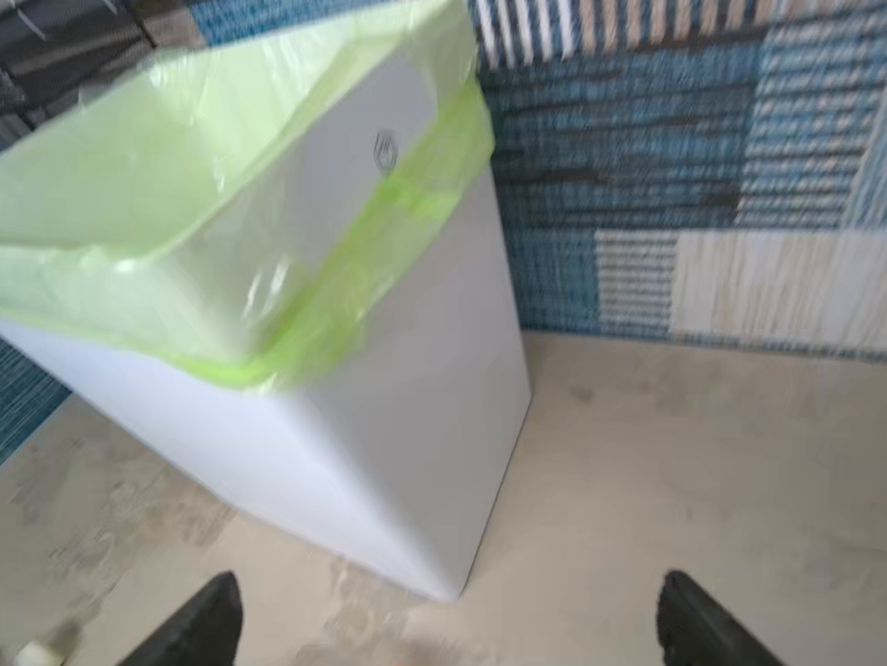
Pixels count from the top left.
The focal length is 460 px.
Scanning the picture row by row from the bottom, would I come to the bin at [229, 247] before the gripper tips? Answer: no
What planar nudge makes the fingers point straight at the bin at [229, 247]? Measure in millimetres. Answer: 63 to the left and 50 up
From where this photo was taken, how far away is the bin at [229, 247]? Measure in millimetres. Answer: 134
